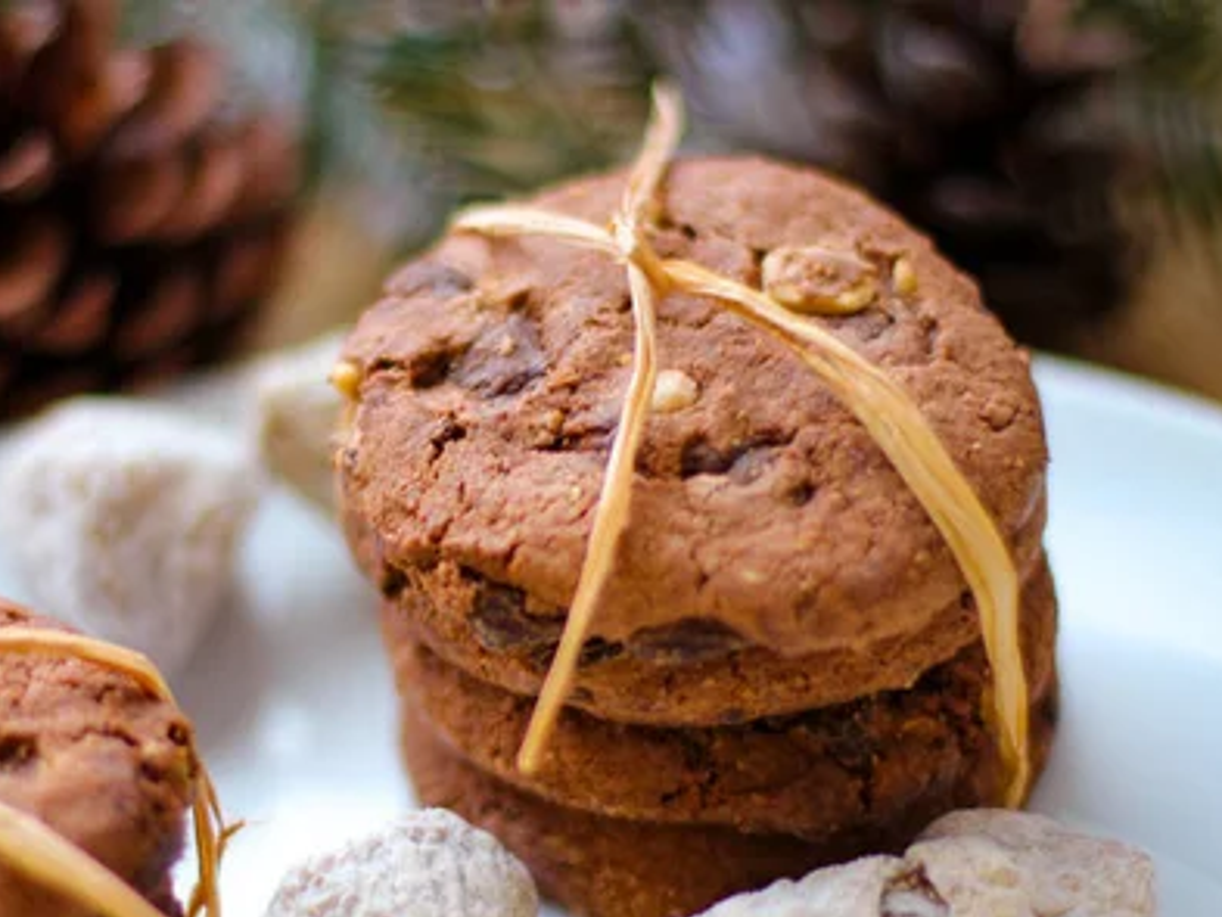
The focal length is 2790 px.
Operator: Need the cookie stack bottom cookie at (710, 778)'s length. [m] Roughly is fine.
Robot: 0.06 metres
Operator: How long is the chocolate chip at (688, 641) in m? Roughly is fine.
Robot: 0.01 metres
Operator: the chocolate chip cookie at (707, 464), width
[m] Roughly is fine.
Robot: 0.06 metres
Operator: So how far away from us is the chocolate chip at (688, 641) in this picture in m? Roughly is fine.
Robot: 0.25 metres
Operator: the depth at the cookie stack bottom cookie at (710, 778) in m? Roughly is fine.
Robot: 0.26 metres
